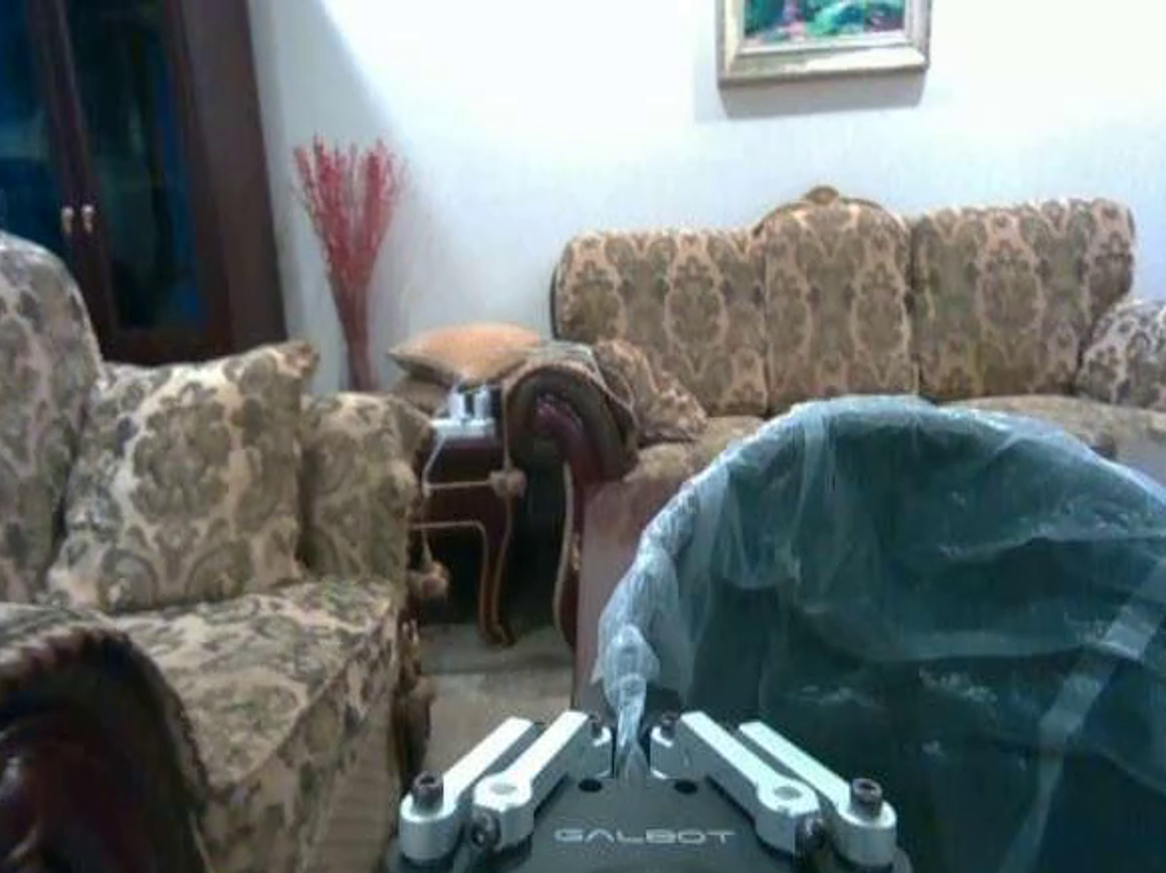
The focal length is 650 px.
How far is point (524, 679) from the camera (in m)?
1.839
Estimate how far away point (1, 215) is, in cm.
223.6
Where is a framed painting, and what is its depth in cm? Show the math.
Position in the image: (771, 41)
Opposite edges: (719, 43), (928, 43)
Size in pixels = 928 − 719 = 209 px
True size ≈ 79.6 cm
Distance = focal length × true size / size in pixels = 650 × 79.6 / 209 = 247.6 cm
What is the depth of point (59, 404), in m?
1.241
